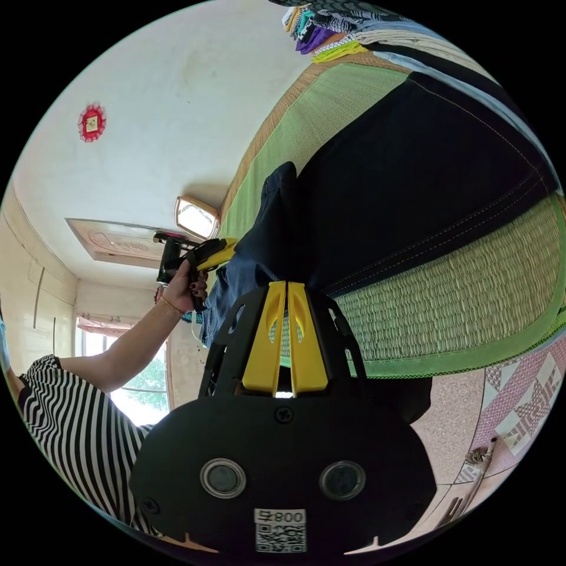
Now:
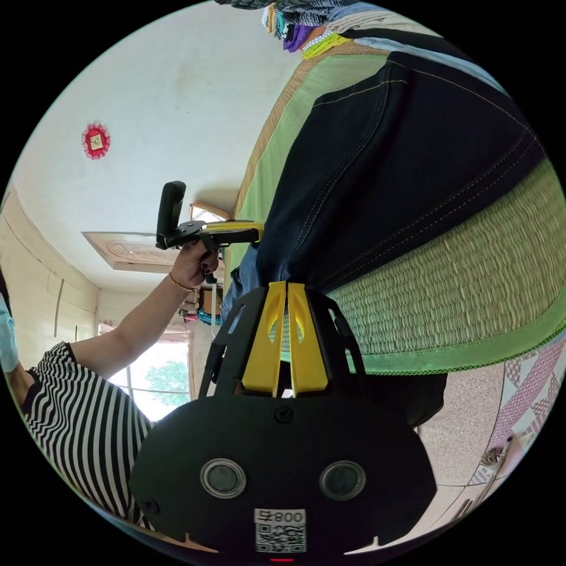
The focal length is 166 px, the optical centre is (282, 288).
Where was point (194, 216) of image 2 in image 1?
[180, 210]
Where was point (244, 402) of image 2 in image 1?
on the gripper
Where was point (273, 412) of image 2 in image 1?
on the gripper
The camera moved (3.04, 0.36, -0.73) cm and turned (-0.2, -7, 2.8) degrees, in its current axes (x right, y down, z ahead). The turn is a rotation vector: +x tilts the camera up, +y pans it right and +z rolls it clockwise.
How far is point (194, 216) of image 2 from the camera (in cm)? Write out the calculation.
In image 1: (180, 210)
Lens distortion: too large to triangulate
Depth by eye ≈ 124.1 cm
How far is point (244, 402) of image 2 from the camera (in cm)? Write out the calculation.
In image 1: it moves with the camera, so can't triangulate
Depth by eye ≈ 4.8 cm
